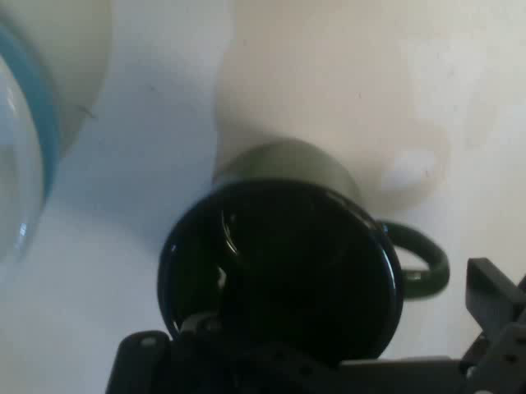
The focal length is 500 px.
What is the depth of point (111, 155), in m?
0.257
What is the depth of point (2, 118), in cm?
24.5
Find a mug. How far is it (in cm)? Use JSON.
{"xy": [278, 252], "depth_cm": 26.0}
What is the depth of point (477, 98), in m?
0.237
